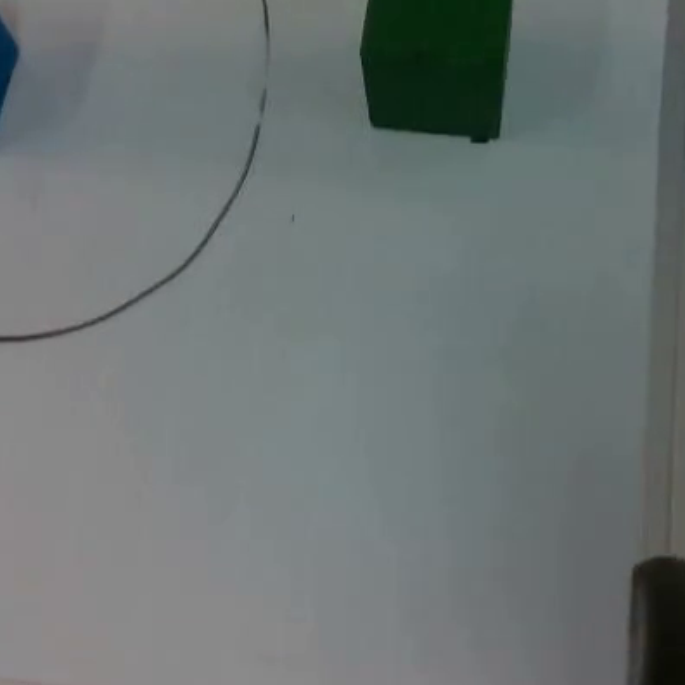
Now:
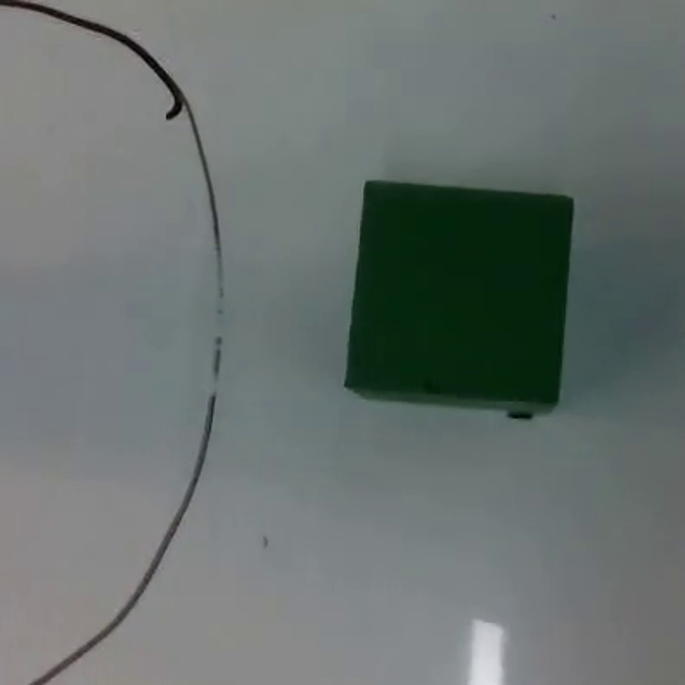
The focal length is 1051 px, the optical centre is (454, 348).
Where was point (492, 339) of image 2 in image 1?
[461, 27]
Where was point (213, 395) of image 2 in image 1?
[258, 125]
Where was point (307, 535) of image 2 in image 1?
[323, 215]
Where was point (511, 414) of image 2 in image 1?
[472, 139]
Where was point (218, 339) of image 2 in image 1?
[264, 90]
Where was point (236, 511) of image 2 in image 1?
[271, 199]
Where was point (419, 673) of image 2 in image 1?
[402, 304]
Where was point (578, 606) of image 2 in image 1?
[519, 262]
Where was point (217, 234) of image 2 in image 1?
[266, 26]
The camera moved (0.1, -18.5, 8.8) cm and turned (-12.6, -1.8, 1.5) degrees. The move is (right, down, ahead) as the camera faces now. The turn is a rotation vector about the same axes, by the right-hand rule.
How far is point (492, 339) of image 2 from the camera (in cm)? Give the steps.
Match in image 1: (461, 27)
Lens distortion: small
Without the rotation = (461, 27) rotated by (12.6, 1.8, -1.5) degrees = (484, -249)
Shift in y = -249 - 339 = -588 px
Pixels from centre = -249 - 348 = -597 px
Depth = (focal length * move down - pixels from centre * move ahead) / shift = (1051 * (-18.5) - (-597) * 8.8) / (-588) = (-19443.5 - (-5253.6)) / (-588) = -14189.9 / (-588) = 24.1 cm
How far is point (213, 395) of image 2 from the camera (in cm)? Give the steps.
Match in image 1: (258, 125)
Lens distortion: small
Without the rotation = (258, 125) rotated by (12.6, 1.8, -1.5) degrees = (269, -125)
Shift in y = -125 - 395 = -520 px
Pixels from centre = -125 - 348 = -473 px
Depth = (focal length * move down - pixels from centre * move ahead) / shift = (1051 * (-18.5) - (-473) * 8.8) / (-520) = (-19443.5 - (-4162.4)) / (-520) = -15281.1 / (-520) = 29.4 cm
